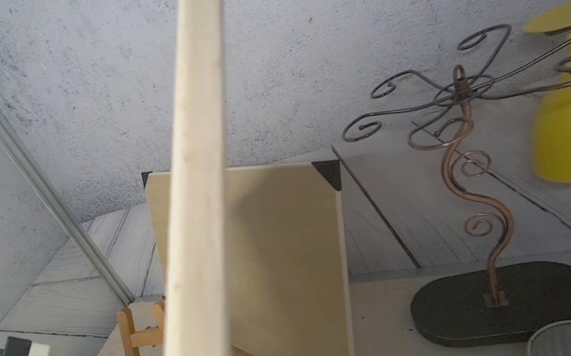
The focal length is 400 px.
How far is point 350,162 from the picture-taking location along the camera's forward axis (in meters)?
0.731

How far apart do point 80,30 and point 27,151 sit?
0.325 metres

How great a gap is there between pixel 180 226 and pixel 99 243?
105.5 centimetres

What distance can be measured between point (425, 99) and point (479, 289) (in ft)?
0.877

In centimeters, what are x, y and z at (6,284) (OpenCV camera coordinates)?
(-62.3, 22.1, 76.4)

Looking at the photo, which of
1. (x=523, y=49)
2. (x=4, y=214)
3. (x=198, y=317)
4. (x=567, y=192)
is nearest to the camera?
(x=198, y=317)

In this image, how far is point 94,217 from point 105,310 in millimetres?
231

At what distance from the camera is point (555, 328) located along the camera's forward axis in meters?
0.514

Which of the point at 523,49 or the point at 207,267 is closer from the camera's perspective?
the point at 207,267

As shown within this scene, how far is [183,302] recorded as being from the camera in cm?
6.6

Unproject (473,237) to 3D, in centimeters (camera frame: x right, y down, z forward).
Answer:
(29.5, 9.7, 74.0)

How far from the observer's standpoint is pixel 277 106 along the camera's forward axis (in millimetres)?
715

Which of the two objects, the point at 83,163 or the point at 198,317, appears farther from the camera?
the point at 83,163

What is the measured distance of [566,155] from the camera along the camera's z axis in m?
0.622

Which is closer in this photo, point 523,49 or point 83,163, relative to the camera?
point 523,49

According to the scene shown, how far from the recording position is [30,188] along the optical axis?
86.2cm

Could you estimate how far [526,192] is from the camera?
677 millimetres

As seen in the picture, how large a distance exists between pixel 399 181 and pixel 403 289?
166mm

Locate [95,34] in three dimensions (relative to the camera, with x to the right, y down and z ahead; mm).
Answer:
(-358, -252, 721)

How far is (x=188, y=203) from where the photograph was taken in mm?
73

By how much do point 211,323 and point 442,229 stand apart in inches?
28.94

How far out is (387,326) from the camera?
0.660 metres

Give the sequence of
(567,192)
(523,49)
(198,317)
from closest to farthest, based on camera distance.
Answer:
(198,317) → (523,49) → (567,192)
